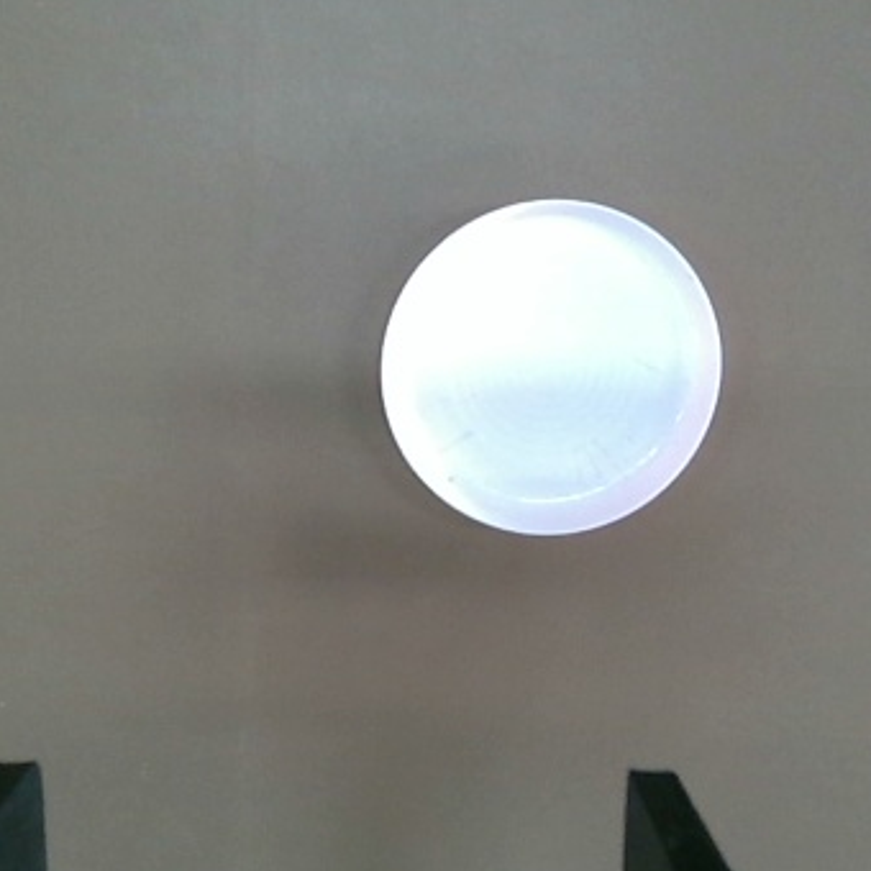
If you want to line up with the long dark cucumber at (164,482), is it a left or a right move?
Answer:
no long dark cucumber in view
Find the pale round plate and give the pixel.
Answer:
(549,367)
